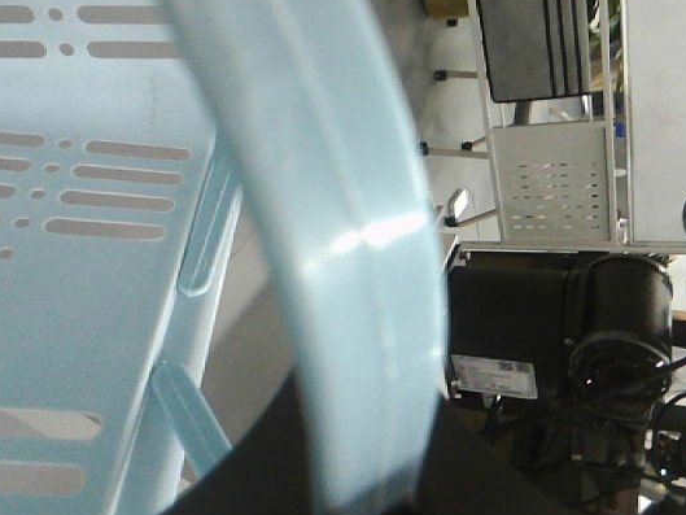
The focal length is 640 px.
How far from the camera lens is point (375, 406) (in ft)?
0.23

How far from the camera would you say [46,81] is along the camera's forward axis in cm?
30.2

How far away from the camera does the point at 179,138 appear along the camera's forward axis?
31.5cm

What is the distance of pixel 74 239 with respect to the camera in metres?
0.27

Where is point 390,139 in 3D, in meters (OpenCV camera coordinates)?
(0.005, -0.012, 0.064)

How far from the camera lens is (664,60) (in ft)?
5.80

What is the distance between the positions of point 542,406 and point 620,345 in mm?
67

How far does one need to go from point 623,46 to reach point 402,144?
6.500ft

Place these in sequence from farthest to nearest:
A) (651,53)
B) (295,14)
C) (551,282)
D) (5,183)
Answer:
(651,53) → (551,282) → (5,183) → (295,14)

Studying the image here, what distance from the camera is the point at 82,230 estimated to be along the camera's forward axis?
0.27m

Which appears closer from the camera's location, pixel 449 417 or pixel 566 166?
pixel 449 417

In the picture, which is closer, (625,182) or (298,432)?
(298,432)

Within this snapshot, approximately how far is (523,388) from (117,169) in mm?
303

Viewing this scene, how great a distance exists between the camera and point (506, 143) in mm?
2107

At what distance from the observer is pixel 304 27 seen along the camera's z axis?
6.0 centimetres

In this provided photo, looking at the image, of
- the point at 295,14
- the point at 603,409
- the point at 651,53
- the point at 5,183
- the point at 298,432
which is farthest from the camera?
the point at 651,53

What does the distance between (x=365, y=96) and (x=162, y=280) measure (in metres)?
0.21

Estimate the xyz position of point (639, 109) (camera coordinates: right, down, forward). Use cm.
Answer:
(87.9, -43.8, 186.8)

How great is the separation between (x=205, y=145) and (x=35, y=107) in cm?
7.9

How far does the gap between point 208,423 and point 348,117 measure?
16.8 cm

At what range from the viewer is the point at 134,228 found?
0.28 meters

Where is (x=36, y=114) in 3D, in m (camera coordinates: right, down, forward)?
(-0.144, -0.067, 0.303)

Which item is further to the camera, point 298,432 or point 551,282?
point 551,282
